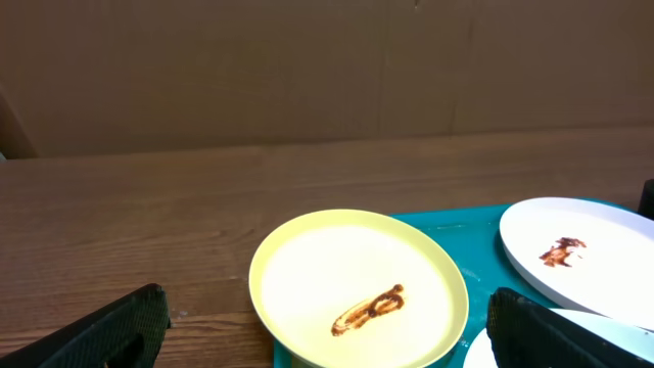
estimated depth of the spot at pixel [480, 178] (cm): 48.4
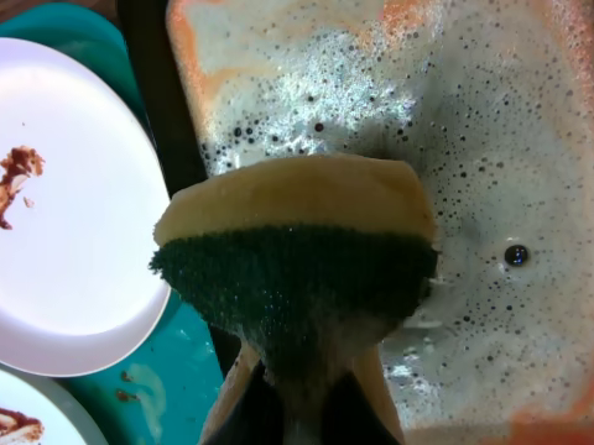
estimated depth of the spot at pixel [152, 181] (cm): 21.3
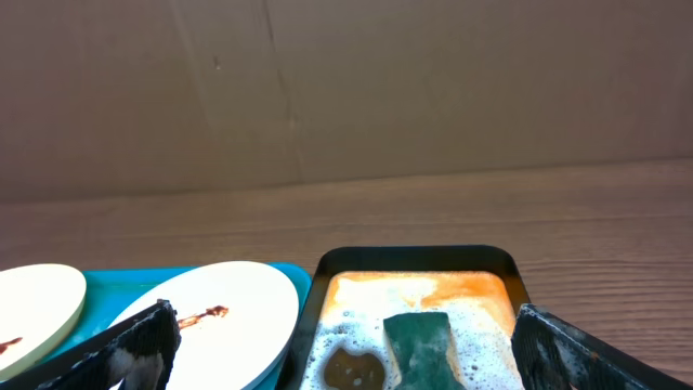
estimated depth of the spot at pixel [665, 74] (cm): 50.9
